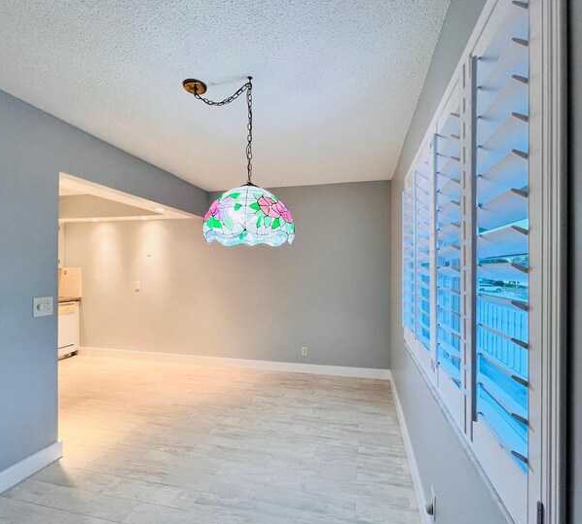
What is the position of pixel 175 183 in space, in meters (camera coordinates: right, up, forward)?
(-1.44, 0.98, 3.70)

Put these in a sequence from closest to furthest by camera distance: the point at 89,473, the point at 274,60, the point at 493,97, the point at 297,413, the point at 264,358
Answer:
the point at 493,97 < the point at 274,60 < the point at 89,473 < the point at 297,413 < the point at 264,358

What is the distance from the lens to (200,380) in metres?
3.84

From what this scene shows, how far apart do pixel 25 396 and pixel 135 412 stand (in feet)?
3.79

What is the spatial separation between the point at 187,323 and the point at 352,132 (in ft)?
11.7

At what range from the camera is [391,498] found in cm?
184

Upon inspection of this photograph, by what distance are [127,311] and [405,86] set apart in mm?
4788

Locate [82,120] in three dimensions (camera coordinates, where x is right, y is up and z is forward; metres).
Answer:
(-1.59, 1.08, 2.26)

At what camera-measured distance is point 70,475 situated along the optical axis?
2.03 metres

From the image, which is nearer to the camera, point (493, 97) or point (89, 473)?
point (493, 97)

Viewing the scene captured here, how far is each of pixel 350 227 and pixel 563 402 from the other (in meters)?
3.63

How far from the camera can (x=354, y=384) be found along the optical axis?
3712 mm

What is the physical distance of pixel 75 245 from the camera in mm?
4941

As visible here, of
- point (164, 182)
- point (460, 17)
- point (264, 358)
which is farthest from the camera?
point (264, 358)

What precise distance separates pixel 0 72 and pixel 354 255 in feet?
11.8

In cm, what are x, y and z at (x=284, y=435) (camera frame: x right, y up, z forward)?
(-6, -150, 255)

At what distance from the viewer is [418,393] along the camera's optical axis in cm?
191

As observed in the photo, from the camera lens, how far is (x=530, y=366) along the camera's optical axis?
0.59 meters

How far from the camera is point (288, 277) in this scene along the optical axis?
4220 millimetres

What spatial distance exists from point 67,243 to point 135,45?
4.67 meters

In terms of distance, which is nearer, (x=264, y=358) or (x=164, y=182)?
(x=164, y=182)

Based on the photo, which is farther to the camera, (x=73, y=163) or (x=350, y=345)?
(x=350, y=345)

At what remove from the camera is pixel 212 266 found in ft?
14.6
